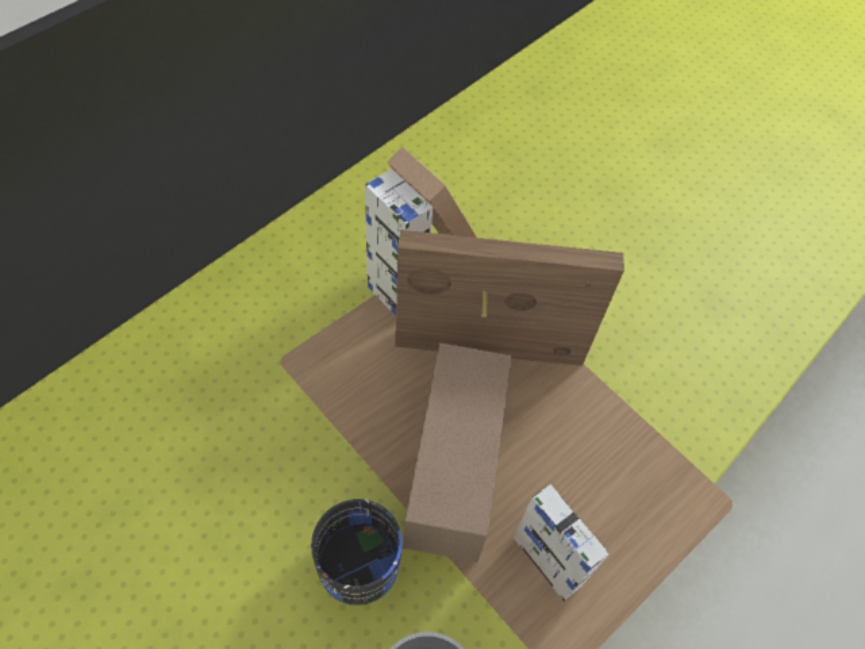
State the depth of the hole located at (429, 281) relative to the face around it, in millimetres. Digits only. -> 7
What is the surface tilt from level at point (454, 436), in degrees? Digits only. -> 0
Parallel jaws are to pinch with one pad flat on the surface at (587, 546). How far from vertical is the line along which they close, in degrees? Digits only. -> 0
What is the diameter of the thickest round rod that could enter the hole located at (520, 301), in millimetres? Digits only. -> 33
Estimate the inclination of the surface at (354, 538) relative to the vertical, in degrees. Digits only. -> 90
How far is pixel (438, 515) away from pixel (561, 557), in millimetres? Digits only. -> 117
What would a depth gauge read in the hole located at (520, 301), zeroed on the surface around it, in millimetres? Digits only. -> 11
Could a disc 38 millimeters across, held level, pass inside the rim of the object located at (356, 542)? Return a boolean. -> True
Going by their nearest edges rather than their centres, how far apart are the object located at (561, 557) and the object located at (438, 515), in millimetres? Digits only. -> 32
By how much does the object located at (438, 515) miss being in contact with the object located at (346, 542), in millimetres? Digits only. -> 4
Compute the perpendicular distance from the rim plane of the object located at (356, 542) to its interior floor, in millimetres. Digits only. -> 65
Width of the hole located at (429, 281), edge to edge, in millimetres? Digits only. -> 44
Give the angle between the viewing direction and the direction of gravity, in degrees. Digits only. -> 33
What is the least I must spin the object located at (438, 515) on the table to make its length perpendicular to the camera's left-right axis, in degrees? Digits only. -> 5
